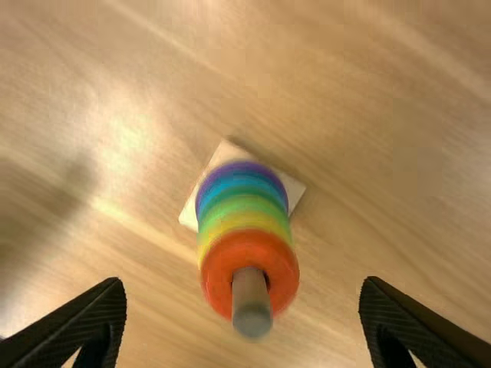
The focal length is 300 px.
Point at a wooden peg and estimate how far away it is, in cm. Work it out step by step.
Position in the image: (251, 295)
Edge pixels: (232, 302), (269, 302)
Size in the image = 269 - 232 = 37 px
True size: about 1.3 cm
Depth = focal length * true size / size in the image = 300 * 1.3 / 37 = 10.5 cm
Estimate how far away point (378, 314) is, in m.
0.081
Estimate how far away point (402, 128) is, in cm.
27.1
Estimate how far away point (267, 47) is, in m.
0.257
